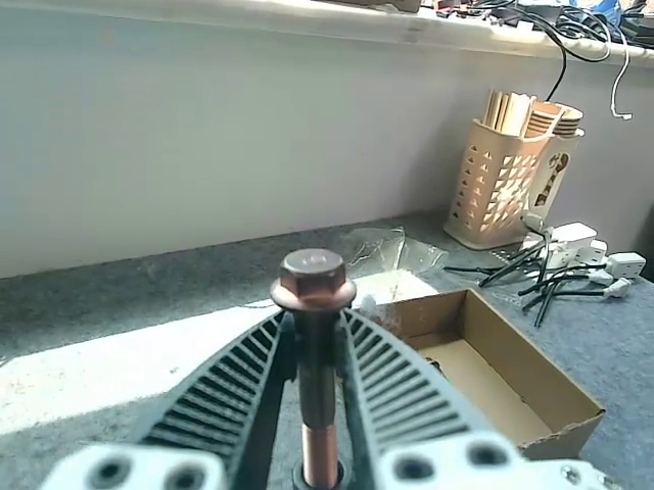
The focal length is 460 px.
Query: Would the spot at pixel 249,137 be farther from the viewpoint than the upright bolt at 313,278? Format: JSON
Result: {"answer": true}
